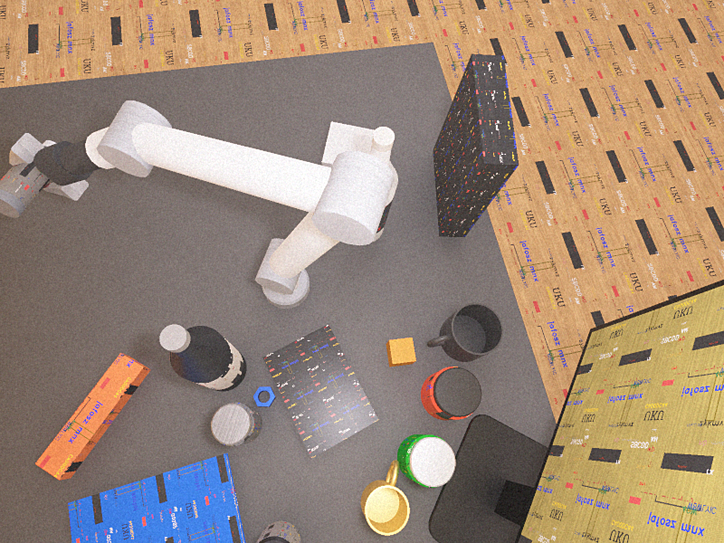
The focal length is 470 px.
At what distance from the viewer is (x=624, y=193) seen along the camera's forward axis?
1.953 meters

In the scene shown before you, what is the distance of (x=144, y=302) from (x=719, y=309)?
845 millimetres

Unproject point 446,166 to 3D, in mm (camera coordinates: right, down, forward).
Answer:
(160, -198, 882)

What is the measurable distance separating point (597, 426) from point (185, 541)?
2.036 feet

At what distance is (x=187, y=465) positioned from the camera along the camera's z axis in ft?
2.446

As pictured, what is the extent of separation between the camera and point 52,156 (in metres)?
0.651

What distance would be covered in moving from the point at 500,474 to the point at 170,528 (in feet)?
1.763

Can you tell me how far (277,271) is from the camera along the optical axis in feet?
2.334

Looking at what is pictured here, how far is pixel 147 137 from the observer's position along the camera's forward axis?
1.842 feet

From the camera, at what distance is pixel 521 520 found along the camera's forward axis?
2.196 feet

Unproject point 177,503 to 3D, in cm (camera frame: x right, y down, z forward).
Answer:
(-28.8, 36.3, 72.7)

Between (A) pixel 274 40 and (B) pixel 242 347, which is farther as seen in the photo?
(A) pixel 274 40

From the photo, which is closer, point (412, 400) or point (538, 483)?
point (538, 483)

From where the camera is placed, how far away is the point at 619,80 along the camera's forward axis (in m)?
2.147

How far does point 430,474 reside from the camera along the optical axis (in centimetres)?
68.3

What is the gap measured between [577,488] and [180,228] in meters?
0.774

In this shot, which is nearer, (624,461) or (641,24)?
(624,461)
